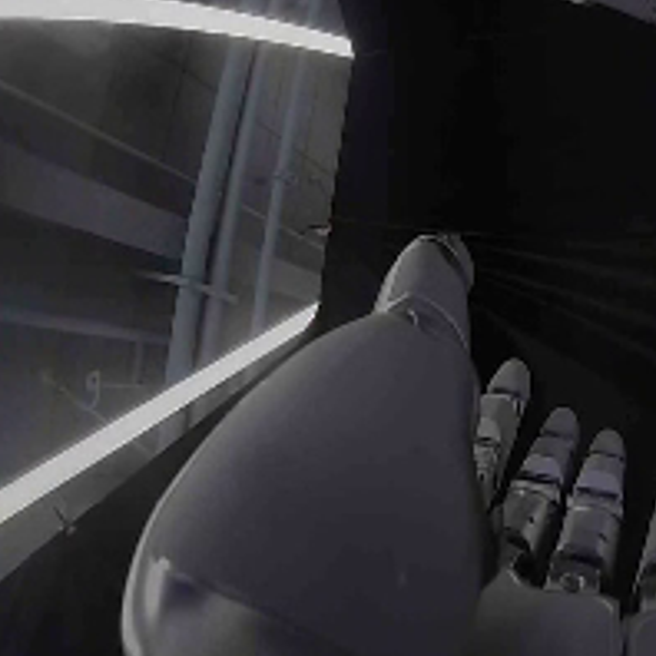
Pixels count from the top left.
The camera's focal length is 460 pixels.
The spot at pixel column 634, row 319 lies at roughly 80.6 cm from the camera.
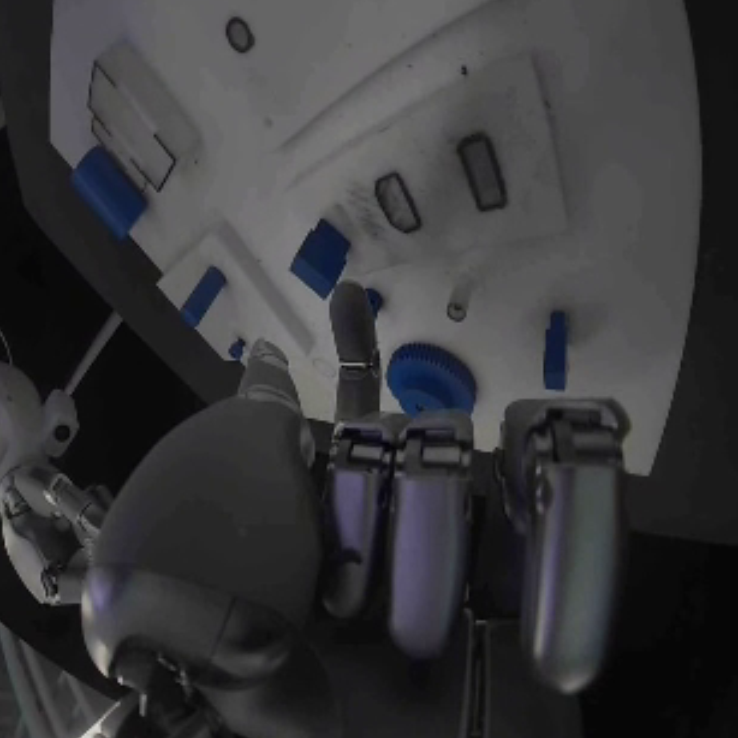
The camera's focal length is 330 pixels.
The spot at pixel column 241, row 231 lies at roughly 19.6 cm from the camera.
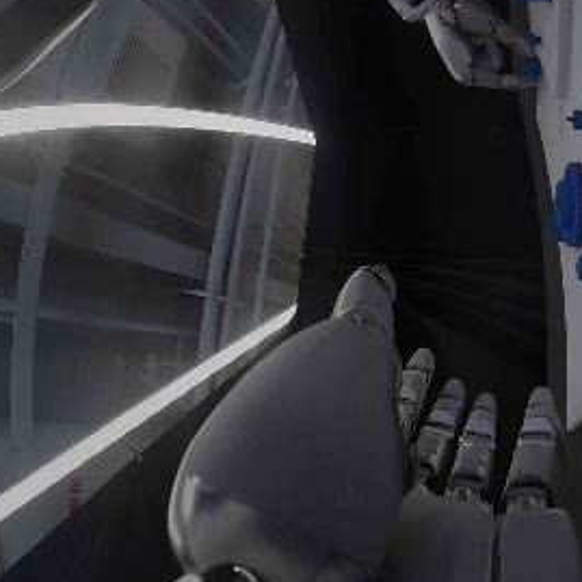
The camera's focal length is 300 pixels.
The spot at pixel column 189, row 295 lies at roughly 223.9 cm from the camera.
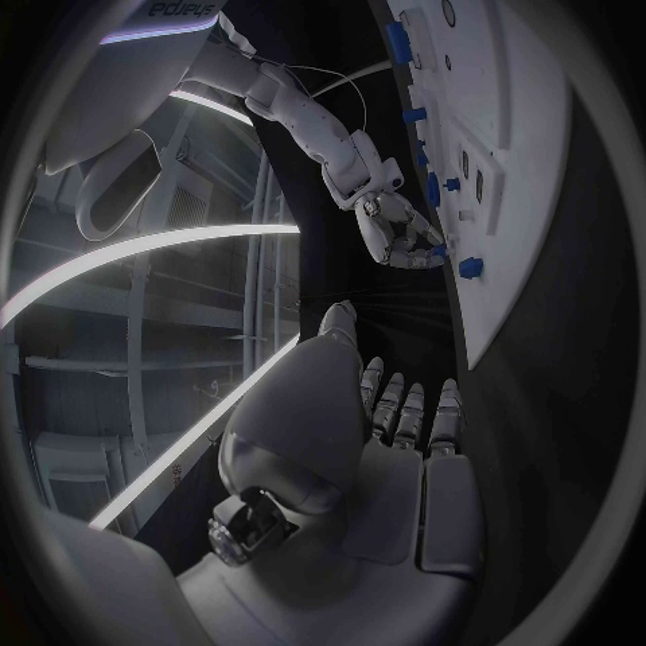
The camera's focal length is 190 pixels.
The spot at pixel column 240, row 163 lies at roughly 220.1 cm from the camera.
